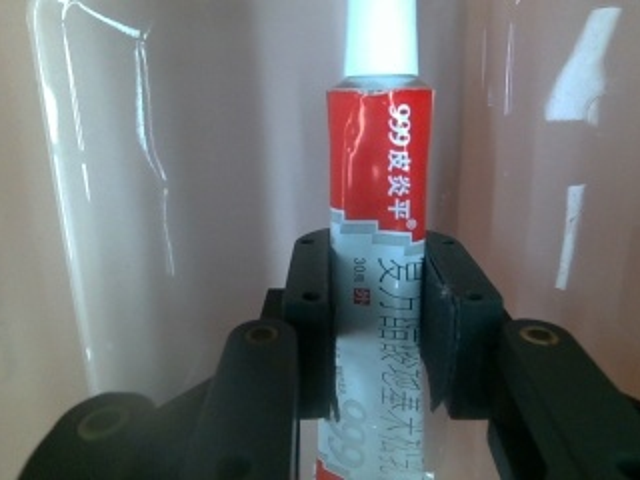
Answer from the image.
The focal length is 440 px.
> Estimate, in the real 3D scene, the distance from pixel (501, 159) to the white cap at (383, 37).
0.089 m
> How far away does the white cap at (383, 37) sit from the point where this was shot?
0.083 m
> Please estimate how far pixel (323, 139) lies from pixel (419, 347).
0.084 m
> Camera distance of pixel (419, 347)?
0.093 m
